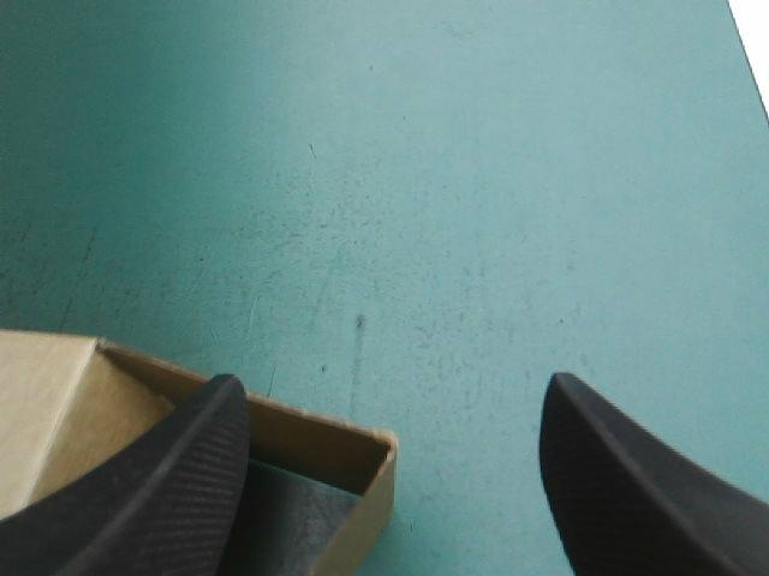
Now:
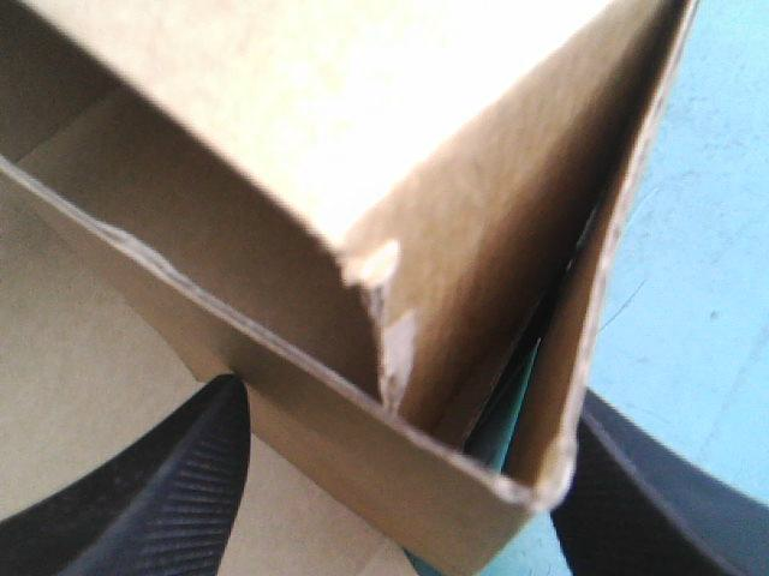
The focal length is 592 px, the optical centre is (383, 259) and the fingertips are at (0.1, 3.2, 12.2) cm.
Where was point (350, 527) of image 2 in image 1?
out of view
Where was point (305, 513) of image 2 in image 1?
out of view
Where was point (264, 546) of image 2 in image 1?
out of view
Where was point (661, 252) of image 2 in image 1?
[277, 342]
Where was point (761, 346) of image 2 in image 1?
[357, 372]
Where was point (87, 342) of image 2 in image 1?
out of view
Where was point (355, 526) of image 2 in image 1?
out of view
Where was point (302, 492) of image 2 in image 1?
out of view
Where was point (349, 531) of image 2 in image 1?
out of view
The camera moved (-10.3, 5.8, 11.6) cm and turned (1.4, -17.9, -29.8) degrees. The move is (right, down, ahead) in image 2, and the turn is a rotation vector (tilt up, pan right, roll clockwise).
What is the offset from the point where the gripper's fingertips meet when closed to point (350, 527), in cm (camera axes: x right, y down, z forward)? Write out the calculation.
In image 1: out of view, so can't triangulate
Estimated depth ≈ 22.8 cm
Right of the camera = (x − centre x) × depth ÷ focal length = (350 − 383) × 22.8 ÷ 592 = -1.3 cm
Down from the camera = (y − centre y) × depth ÷ focal length = (527 − 259) × 22.8 ÷ 592 = 10.3 cm
Offset = (right, down, depth) − fingertips = (-1.3, 10.3, 22.8) − (0.1, 3.2, 12.2) = (-1.4, 7.1, 10.6) cm
Between the fingers? no
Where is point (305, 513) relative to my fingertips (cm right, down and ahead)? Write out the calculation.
In image 1: out of view, so can't triangulate
Estimated depth ≈ 23.0 cm
Right of the camera = (x − centre x) × depth ÷ focal length = (305 − 383) × 23.0 ÷ 592 = -3.0 cm
Down from the camera = (y − centre y) × depth ÷ focal length = (513 − 259) × 23.0 ÷ 592 = 9.9 cm
Offset = (right, down, depth) − fingertips = (-3.0, 9.9, 23.0) − (0.1, 3.2, 12.2) = (-3.1, 6.7, 10.8) cm
Between the fingers? no
